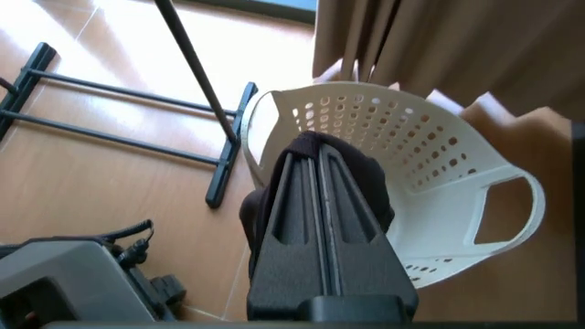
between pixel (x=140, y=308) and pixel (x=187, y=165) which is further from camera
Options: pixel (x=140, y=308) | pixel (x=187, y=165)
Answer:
pixel (x=187, y=165)
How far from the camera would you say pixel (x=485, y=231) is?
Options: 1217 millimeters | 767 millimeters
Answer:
767 millimeters
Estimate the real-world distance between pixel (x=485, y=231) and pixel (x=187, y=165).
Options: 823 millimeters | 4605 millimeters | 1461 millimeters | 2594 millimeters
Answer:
823 millimeters
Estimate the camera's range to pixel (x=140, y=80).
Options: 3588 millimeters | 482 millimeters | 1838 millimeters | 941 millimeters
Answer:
941 millimeters
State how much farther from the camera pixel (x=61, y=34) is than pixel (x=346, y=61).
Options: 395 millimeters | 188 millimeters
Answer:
188 millimeters
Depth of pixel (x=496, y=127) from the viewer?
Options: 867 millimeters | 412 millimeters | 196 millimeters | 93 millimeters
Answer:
867 millimeters
